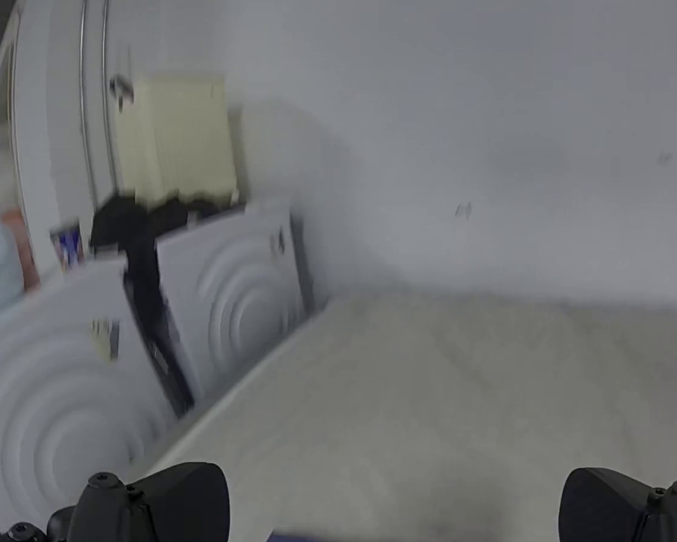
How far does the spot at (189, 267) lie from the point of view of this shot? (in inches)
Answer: 33.6
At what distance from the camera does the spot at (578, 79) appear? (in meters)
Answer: 0.733
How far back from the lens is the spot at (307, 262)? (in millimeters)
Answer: 1427
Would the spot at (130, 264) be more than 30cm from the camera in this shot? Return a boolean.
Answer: True
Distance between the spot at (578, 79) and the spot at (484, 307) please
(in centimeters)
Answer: 74.9
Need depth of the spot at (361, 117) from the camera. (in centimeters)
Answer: 111.5
